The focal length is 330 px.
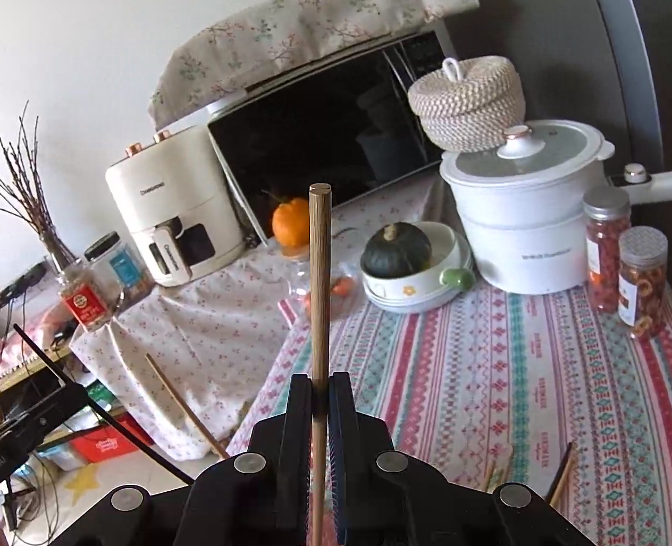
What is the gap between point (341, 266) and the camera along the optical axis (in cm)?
67.9

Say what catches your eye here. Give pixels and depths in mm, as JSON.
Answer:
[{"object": "worktop", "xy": [530, 376], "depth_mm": 404}]

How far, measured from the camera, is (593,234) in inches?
15.12

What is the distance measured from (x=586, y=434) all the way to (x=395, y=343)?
0.974 feet

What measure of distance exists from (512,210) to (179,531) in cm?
46.6

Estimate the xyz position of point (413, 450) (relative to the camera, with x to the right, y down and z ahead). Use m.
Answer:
(0.086, 0.192, 0.391)

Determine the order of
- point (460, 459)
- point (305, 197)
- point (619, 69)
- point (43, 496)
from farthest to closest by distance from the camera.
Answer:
point (43, 496) → point (305, 197) → point (619, 69) → point (460, 459)

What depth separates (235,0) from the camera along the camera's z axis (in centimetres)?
79.9

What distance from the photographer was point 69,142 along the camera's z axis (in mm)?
840

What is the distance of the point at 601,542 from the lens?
212mm

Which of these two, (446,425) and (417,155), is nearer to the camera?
(446,425)

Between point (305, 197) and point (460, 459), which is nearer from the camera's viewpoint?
point (460, 459)

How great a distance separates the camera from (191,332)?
82.5 centimetres

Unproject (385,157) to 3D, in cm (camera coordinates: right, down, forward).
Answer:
(9.5, -22.0, 72.7)

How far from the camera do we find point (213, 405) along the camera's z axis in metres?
0.806

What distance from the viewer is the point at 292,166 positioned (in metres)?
0.690

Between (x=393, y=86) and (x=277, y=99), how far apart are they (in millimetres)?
217

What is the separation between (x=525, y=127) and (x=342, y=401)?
495 millimetres
